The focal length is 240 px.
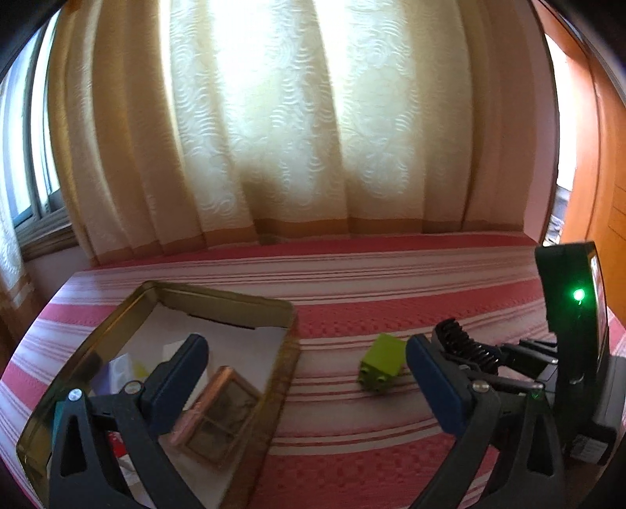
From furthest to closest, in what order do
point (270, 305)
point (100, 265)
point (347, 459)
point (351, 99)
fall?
point (100, 265)
point (351, 99)
point (270, 305)
point (347, 459)

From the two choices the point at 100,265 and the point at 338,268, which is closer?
the point at 338,268

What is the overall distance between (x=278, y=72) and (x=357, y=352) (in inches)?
14.71

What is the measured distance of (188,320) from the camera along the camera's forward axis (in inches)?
9.80

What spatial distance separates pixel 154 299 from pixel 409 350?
0.282 m

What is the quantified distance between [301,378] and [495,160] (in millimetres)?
518

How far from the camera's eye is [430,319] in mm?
243

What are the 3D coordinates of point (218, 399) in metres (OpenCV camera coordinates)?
(-0.057, 0.086, 0.133)

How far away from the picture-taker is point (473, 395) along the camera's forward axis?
0.196 feet

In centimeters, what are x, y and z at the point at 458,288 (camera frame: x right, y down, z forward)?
(21.1, 2.9, 28.2)

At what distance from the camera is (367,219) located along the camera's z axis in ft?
1.357

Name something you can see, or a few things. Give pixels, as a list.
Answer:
- orange wooden wardrobe (602,175)

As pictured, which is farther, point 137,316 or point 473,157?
point 473,157

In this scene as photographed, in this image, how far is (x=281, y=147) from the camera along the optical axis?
1.083ft

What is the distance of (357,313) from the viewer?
26.2 centimetres

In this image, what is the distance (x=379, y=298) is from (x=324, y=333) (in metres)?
0.088

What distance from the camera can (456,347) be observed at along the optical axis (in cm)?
15.4

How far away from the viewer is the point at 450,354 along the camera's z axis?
14.8 cm
